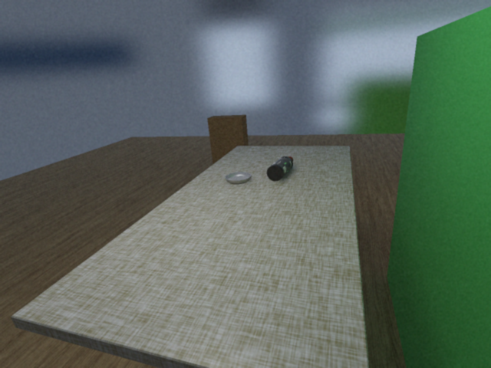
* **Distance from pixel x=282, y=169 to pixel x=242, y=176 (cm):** 17.0
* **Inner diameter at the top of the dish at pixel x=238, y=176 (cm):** 9.6
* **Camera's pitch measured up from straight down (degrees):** 69
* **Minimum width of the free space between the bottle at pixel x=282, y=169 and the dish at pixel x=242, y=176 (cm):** 6.3
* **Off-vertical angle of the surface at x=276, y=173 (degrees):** 0
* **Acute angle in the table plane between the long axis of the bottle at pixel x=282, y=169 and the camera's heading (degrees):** 28
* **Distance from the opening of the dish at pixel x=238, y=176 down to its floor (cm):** 1.4
